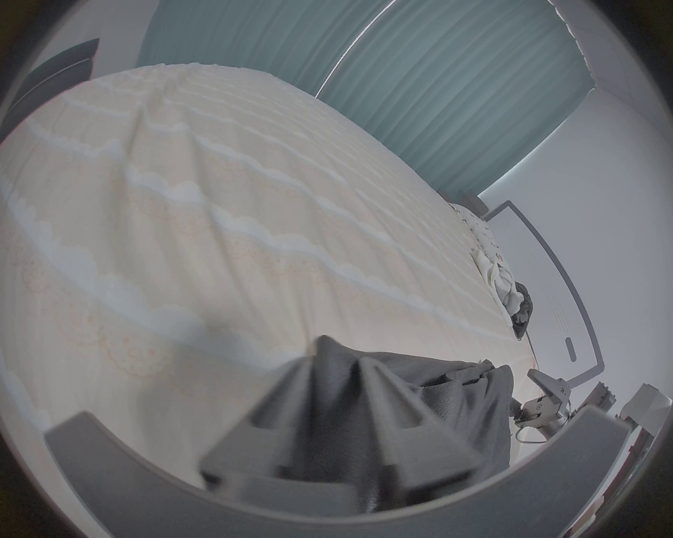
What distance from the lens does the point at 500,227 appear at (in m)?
1.163

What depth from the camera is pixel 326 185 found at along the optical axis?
0.658 ft

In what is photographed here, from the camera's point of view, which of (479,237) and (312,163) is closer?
(312,163)

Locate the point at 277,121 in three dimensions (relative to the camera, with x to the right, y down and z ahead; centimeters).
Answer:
(-9.5, -24.3, 23.8)

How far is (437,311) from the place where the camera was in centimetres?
20.3

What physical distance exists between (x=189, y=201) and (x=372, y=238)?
0.171 metres

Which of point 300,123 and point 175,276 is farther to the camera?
point 300,123

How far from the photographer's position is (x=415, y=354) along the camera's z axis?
14.0 cm

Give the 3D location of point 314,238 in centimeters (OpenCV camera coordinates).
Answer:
(-1.6, -2.4, 14.2)

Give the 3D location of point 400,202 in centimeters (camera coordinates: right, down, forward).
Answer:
(13.7, -13.9, 35.2)

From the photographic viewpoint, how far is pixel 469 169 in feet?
4.255

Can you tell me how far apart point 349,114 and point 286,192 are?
138.6cm

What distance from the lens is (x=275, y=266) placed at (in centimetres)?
10.8

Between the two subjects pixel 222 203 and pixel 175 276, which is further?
pixel 222 203

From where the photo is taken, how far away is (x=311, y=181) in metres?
0.186

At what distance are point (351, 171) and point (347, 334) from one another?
0.882 ft

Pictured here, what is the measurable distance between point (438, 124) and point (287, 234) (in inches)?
64.33

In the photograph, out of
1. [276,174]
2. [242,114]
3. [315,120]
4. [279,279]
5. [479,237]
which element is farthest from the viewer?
[479,237]

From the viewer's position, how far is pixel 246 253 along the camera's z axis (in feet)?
0.331

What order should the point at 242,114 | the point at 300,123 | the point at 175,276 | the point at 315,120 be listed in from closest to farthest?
the point at 175,276 < the point at 242,114 < the point at 300,123 < the point at 315,120

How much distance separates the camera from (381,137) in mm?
1168

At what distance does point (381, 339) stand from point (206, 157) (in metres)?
0.204

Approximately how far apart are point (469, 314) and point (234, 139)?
0.429 metres
